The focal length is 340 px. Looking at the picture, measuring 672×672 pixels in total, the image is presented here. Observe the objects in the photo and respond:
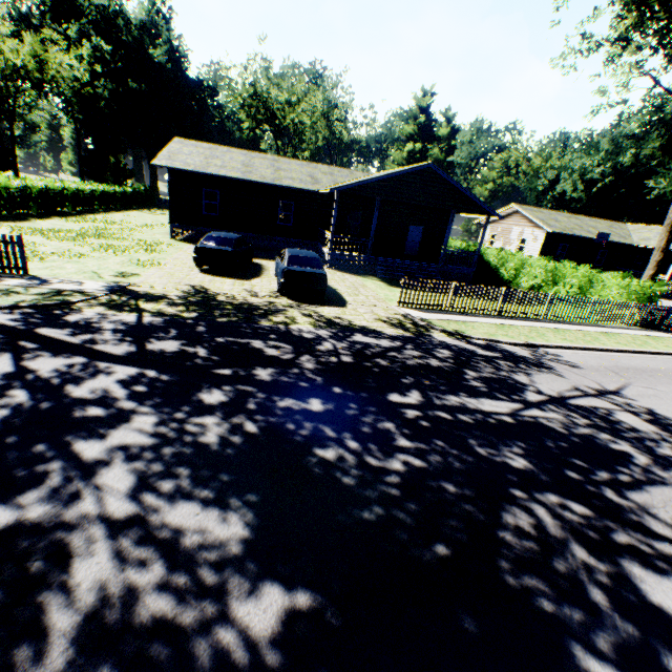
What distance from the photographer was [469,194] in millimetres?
20266

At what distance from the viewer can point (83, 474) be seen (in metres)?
4.14

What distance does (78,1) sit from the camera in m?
58.8

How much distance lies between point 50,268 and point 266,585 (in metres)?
14.2

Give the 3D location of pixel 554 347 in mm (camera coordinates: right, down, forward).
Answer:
(7819, 394, 12000)

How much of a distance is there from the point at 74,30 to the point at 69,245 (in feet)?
209

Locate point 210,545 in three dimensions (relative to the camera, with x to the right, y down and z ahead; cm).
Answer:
(-132, 221, 354)

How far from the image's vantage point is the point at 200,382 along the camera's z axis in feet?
21.2

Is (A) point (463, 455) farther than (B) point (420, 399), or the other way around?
(B) point (420, 399)

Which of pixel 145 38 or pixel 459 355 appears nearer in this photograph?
pixel 459 355

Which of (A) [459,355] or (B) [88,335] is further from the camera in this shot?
(A) [459,355]

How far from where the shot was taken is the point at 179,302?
34.5ft

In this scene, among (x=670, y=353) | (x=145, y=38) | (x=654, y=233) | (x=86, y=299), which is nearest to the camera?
(x=86, y=299)

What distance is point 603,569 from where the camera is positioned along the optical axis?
3.95 metres

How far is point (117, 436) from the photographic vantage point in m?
4.82

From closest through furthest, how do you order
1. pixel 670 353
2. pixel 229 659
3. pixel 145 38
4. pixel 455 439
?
pixel 229 659 → pixel 455 439 → pixel 670 353 → pixel 145 38

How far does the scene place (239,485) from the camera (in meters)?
4.32

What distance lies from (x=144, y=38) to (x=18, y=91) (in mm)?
39471

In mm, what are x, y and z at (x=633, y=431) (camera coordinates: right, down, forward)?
(6323, 2018, 7137)

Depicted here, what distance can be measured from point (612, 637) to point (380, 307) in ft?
37.4

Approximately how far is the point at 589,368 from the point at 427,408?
7.20 m

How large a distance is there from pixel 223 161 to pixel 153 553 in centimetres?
2501

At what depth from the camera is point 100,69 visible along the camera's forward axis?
164 feet
